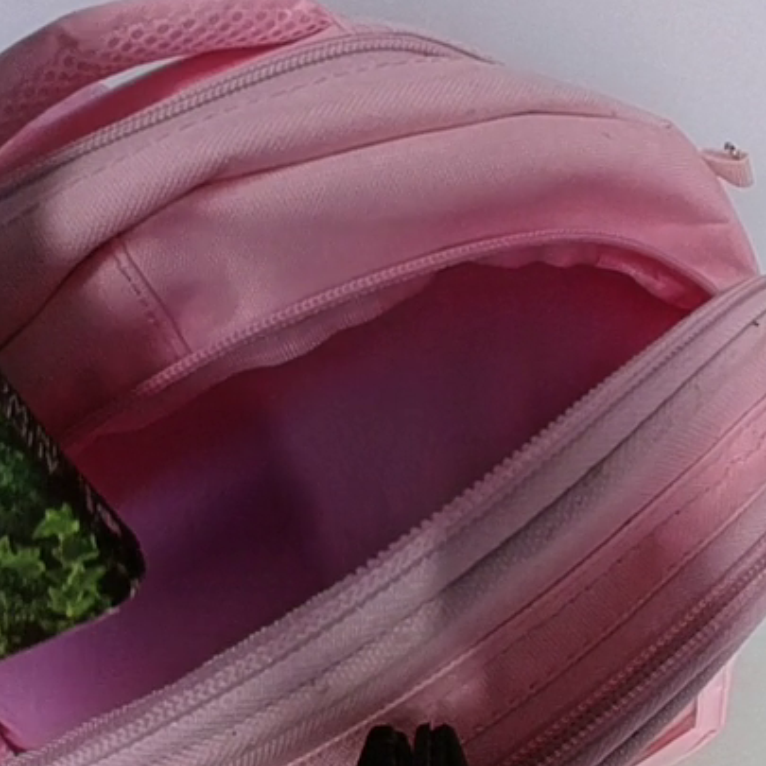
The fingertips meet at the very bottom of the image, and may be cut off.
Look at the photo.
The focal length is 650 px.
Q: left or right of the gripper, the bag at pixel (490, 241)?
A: right
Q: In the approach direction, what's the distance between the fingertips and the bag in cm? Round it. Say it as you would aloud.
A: six centimetres
